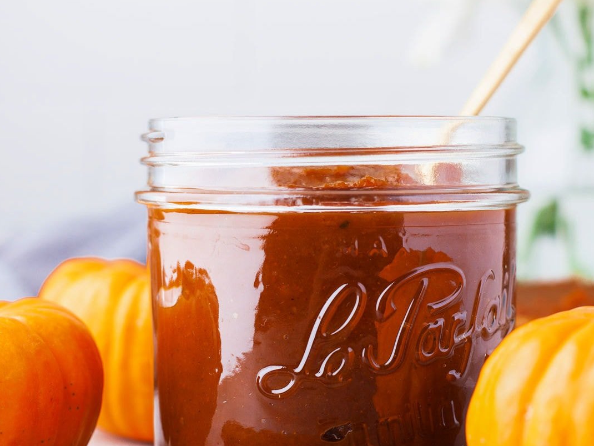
The camera sees pixel (583, 70) at a depth of 54.0cm.
Depth-wise, of the orange pumpkin at pixel (114, 335) and the le parfait lettering, the nearer is the le parfait lettering.
The z-distance from the camera to the jar rim at pixel (332, 163) is 37.5cm.
The vector from the le parfait lettering at pixel (394, 329) to the orange pumpkin at pixel (114, 335) has a length of 11.4cm.
Seen from the camera, the glass jar at pixel (330, 293) lies at a depth of 36.4cm.
The picture puts pixel (428, 276) at a depth of 37.0cm.
The distance from the camera to pixel (399, 335) is 36.7cm.
Looking through the camera, pixel (433, 358) is about 37.3cm away.
